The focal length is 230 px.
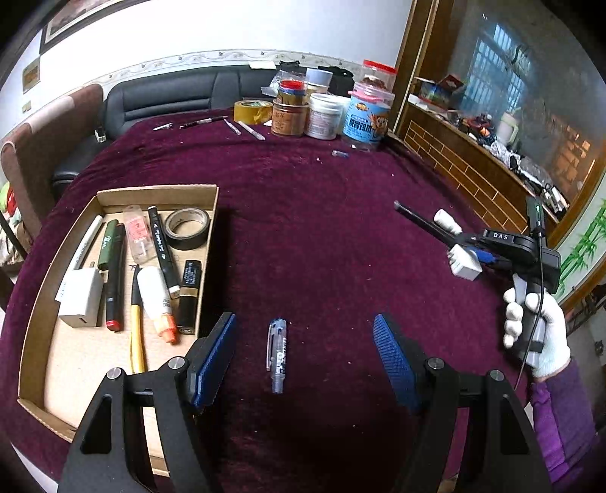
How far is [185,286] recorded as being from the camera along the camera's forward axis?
19.3cm

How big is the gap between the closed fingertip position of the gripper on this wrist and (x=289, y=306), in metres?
0.092

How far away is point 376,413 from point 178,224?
0.298 m

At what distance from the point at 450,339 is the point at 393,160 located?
1.445ft

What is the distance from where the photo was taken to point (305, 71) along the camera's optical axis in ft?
3.987

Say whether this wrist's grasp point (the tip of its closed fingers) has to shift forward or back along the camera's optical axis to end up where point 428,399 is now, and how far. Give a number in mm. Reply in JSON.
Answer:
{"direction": "back", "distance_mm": 74}

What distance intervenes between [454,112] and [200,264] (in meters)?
1.542

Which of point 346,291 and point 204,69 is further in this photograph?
point 204,69

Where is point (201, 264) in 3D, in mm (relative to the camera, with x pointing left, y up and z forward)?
(109, -9, 230)

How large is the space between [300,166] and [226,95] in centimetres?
116.7

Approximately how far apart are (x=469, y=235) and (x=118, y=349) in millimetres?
466

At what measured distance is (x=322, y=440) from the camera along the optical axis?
0.466ft

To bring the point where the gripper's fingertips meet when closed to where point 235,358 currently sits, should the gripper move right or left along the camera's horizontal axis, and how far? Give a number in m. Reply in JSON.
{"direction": "left", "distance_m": 0.058}

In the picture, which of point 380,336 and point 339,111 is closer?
point 380,336

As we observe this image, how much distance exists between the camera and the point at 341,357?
19.5 centimetres

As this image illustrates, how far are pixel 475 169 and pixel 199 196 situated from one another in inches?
43.89

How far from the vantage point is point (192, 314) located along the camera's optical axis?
0.588ft

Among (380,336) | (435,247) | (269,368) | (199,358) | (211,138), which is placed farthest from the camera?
(211,138)

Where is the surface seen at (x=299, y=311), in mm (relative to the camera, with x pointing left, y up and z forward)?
(4, -53, 219)

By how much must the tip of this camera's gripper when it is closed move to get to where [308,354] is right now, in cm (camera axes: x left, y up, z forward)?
(-0.4, -5.2, 6.1)

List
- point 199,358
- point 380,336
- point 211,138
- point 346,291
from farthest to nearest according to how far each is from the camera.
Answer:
1. point 211,138
2. point 346,291
3. point 380,336
4. point 199,358

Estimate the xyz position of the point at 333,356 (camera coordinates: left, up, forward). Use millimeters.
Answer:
(-26, -90, 194)

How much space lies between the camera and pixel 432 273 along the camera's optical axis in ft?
0.932

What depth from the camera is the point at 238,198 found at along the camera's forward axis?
0.316 meters

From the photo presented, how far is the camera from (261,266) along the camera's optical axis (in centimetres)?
24.7

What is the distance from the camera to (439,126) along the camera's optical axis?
3.133ft

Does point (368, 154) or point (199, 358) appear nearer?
point (199, 358)
